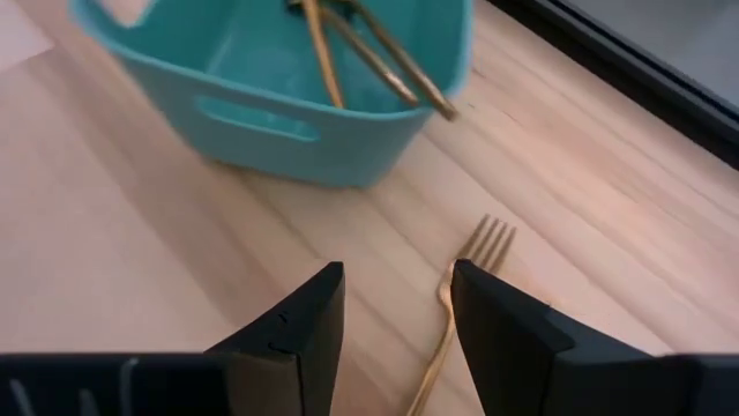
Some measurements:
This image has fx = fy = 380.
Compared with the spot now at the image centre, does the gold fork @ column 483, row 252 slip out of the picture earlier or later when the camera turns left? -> Earlier.
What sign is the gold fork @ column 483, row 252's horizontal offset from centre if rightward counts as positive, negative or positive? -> Positive.
